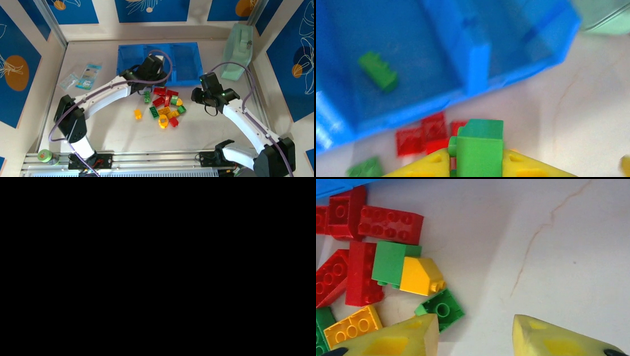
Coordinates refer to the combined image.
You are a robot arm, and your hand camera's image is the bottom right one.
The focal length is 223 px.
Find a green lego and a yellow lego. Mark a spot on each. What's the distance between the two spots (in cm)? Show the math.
Green lego: pixel (441, 309), depth ~ 21.2 cm
Yellow lego: pixel (420, 275), depth ~ 20.0 cm
Gap in the image plane ~ 3.8 cm
Depth gap = 21.2 - 20.0 = 1.2 cm
Straight-line distance = sqrt(gap in the image plane**2 + depth gap**2) = sqrt(3.8**2 + 1.2**2) = 4.0 cm
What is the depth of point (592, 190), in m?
0.196
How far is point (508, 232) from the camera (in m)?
0.213
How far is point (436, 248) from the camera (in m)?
0.231
